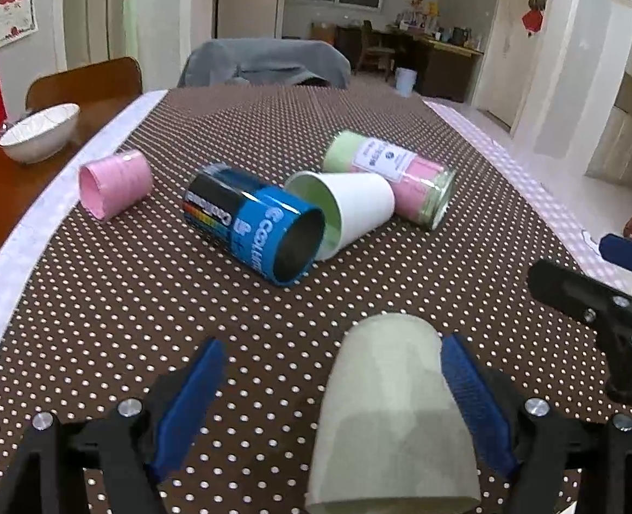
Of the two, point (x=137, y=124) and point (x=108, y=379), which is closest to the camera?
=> Point (x=108, y=379)
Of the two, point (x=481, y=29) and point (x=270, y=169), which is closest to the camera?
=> Point (x=270, y=169)
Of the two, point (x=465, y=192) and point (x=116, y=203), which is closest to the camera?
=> Point (x=116, y=203)
